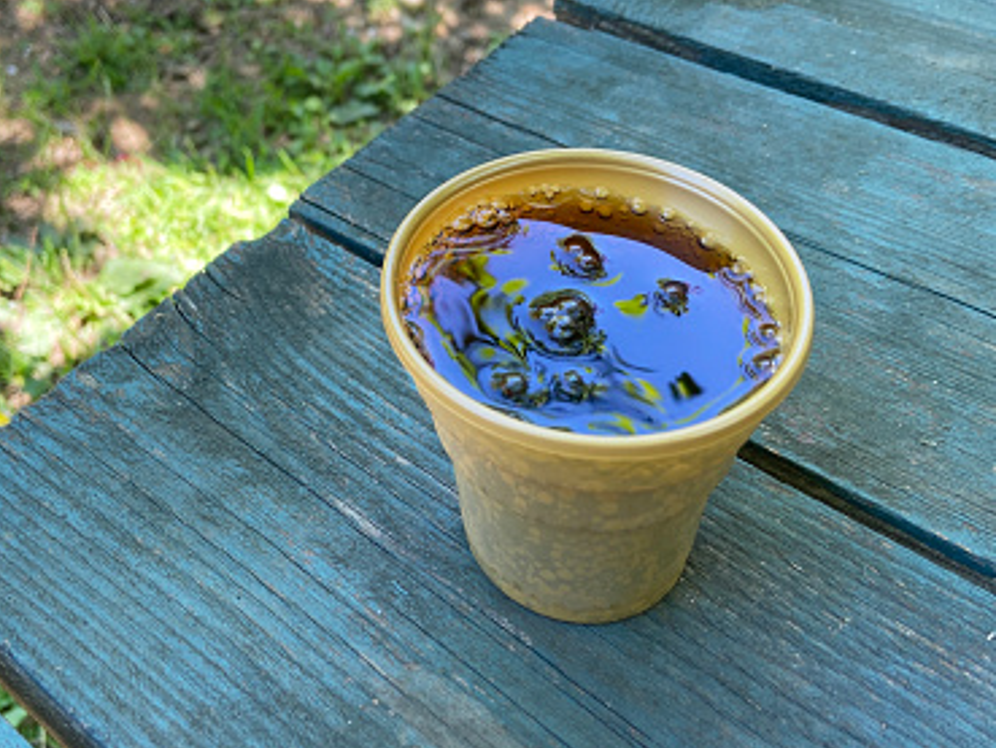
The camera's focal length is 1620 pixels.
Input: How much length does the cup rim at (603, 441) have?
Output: 78 mm
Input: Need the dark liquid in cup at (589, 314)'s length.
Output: 76 mm
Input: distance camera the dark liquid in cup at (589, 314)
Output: 329 mm
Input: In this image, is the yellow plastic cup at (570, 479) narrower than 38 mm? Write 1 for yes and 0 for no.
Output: 0
